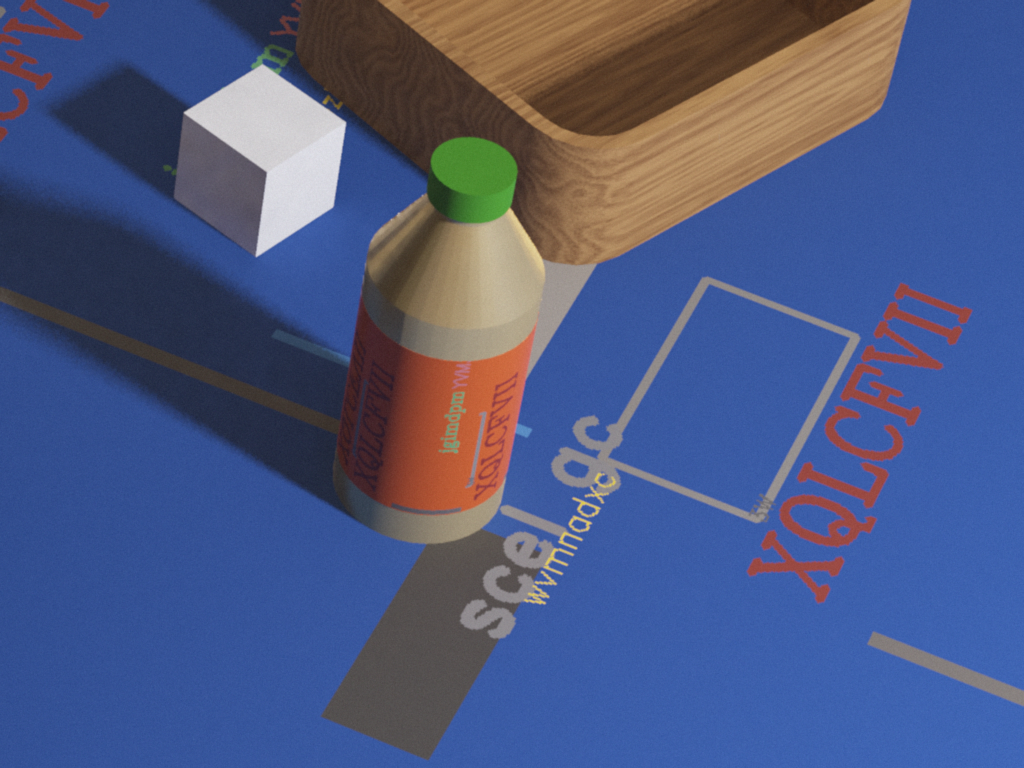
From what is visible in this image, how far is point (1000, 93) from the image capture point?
6.061 feet

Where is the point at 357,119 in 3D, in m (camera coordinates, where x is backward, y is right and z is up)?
(-1.779, -0.062, 0.106)

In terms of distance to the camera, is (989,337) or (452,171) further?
(989,337)

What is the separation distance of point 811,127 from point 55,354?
333mm

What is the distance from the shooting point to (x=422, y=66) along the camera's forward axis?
5.690 feet

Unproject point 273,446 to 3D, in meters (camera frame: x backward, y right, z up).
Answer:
(-1.642, -0.088, -0.023)

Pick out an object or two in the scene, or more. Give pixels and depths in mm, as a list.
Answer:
- bottle (440, 353): 1550 mm

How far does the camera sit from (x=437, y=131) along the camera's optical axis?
1.745 metres

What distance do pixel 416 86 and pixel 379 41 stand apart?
0.024 metres

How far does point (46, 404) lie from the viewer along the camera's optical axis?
5.383ft

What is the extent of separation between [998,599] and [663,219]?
0.717 ft

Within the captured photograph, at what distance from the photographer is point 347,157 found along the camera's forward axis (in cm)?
176.2

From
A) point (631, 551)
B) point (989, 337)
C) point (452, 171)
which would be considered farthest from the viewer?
point (989, 337)

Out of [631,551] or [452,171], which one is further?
[631,551]

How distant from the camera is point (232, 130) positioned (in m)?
1.697

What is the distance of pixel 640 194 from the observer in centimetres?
172.5

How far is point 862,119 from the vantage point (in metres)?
1.821

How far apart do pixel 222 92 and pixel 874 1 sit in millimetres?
269
